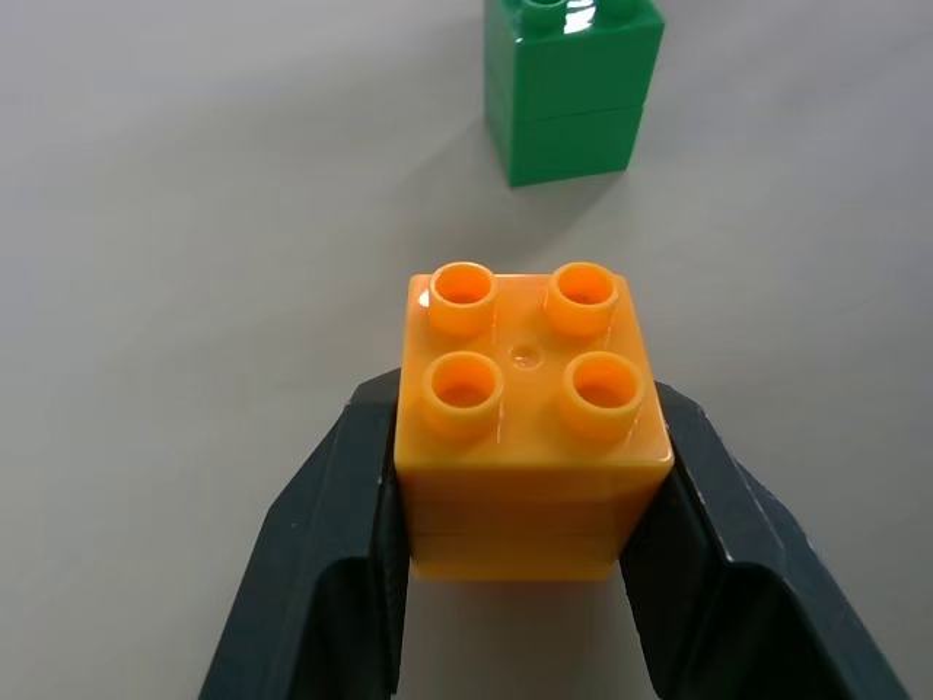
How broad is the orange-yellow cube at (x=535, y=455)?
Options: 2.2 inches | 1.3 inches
1.3 inches
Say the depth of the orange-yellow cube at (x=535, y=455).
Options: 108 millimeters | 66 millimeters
66 millimeters
